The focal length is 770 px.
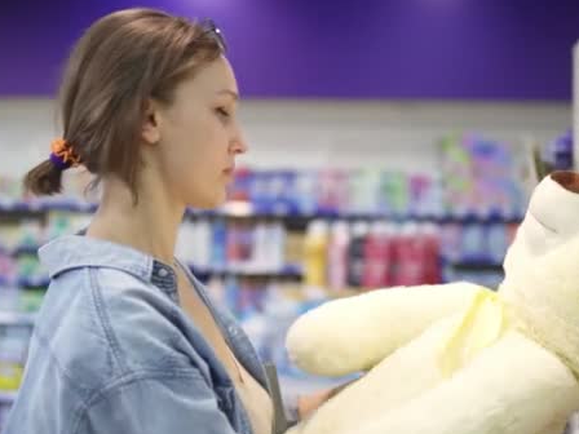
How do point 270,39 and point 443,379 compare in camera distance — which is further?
point 270,39

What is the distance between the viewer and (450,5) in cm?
465

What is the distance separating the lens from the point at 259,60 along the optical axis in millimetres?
4811

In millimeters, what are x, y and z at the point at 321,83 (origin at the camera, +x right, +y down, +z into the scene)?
(196, -828, 4776)

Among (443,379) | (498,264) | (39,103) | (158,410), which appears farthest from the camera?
(39,103)

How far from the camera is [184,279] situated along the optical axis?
1.21 metres

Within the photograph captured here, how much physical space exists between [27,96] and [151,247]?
4439 mm

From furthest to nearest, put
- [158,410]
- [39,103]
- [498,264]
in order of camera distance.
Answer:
[39,103] → [498,264] → [158,410]

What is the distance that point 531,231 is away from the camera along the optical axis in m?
1.02

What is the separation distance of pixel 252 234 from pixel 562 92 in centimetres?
202

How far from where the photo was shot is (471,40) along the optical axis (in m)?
4.62

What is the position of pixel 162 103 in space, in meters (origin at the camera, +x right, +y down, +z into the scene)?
(-0.17, -0.15, 1.02)

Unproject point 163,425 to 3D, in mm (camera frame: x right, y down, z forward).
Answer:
(-142, 235, 869)

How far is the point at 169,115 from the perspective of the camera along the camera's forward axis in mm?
1025

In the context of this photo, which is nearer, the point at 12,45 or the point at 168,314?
the point at 168,314

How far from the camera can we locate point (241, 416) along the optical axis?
1012 mm

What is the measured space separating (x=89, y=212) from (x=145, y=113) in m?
4.17

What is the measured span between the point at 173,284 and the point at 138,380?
0.19 metres

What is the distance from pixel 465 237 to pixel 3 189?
2.96m

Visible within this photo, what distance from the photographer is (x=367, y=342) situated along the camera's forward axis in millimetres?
1170

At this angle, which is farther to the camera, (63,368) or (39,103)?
(39,103)

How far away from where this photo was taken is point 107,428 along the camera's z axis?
88cm

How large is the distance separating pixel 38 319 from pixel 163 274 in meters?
0.17
